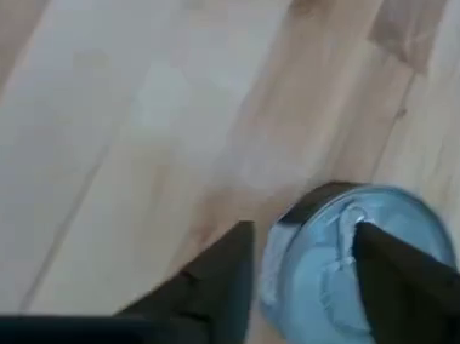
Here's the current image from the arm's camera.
The side of the gripper that the flat silver tin located at (324, 288) is on is the right.
To bring the jaws onto the flat silver tin located at (324, 288) vertically in the wrist view, the gripper should travel forty-two millimetres down.
The axial distance from the jaws to the flat silver tin located at (324, 288) is thirty-three millimetres.
